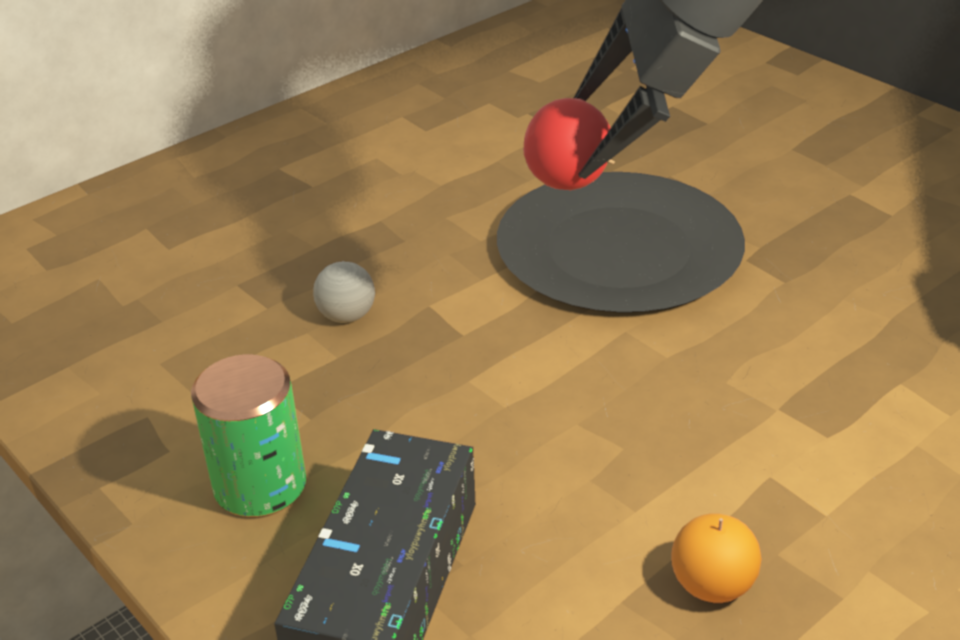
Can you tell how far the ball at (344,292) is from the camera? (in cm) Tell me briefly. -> The ball at (344,292) sits about 111.9 cm away.
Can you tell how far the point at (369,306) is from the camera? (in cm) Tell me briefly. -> The point at (369,306) sits about 114.1 cm away.
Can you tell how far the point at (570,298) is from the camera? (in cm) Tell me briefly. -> The point at (570,298) sits about 115.3 cm away.
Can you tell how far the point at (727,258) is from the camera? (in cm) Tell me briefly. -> The point at (727,258) sits about 119.8 cm away.
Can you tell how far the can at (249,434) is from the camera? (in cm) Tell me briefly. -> The can at (249,434) sits about 90.8 cm away.
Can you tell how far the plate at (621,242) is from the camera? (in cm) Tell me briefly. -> The plate at (621,242) sits about 124.1 cm away.
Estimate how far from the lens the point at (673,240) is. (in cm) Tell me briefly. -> Its depth is about 124.1 cm.
